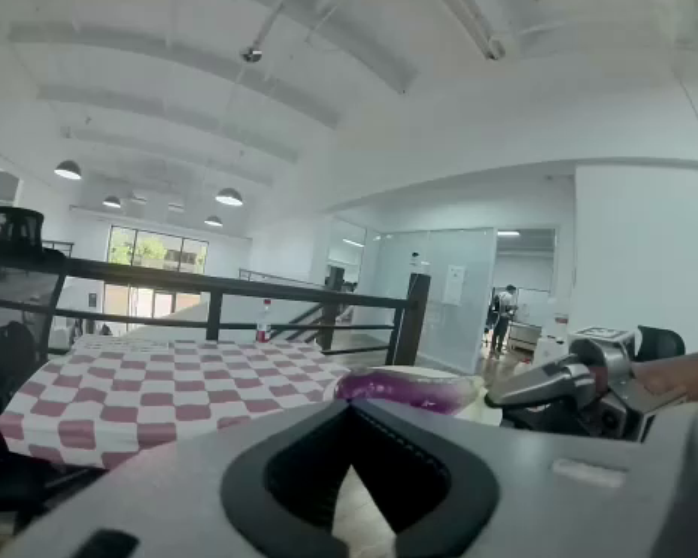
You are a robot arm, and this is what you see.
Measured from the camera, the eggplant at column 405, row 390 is 0.5 ft away.
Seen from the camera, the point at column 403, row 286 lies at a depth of 15.6 ft.
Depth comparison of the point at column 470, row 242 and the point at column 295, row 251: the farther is the point at column 295, row 251.
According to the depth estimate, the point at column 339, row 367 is 3.2 ft from the camera.
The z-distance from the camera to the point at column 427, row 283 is 7.2 ft.
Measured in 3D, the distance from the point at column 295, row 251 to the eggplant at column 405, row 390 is 15.6 ft.
